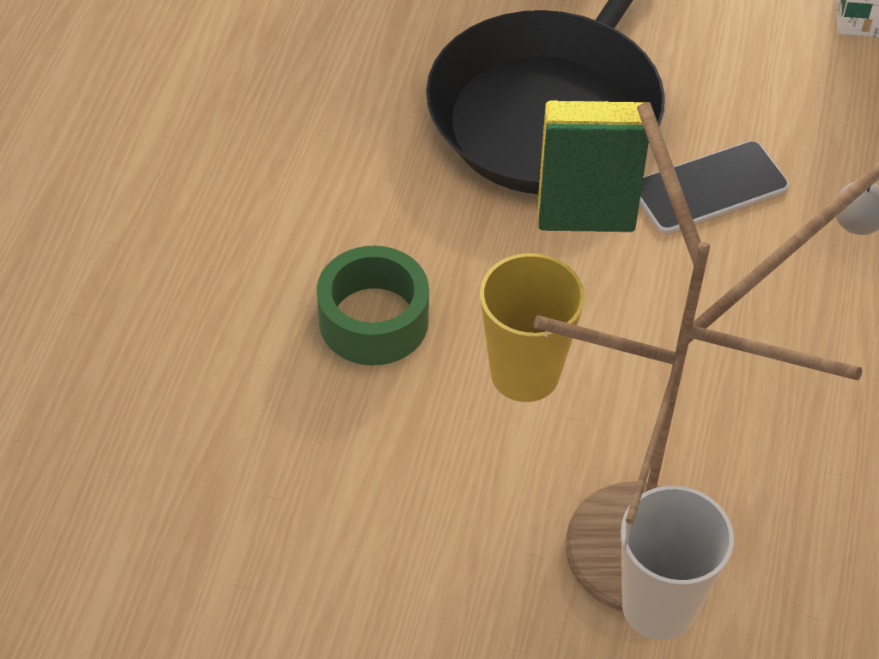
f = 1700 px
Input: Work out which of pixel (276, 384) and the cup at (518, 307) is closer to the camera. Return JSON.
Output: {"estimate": "cup at (518, 307)"}
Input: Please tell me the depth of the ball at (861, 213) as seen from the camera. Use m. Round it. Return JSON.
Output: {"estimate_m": 1.2}
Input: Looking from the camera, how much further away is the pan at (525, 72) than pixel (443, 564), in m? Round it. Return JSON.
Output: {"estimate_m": 0.3}
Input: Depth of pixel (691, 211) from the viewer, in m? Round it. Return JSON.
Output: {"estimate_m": 1.7}
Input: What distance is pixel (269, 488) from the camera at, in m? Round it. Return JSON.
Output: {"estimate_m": 1.5}
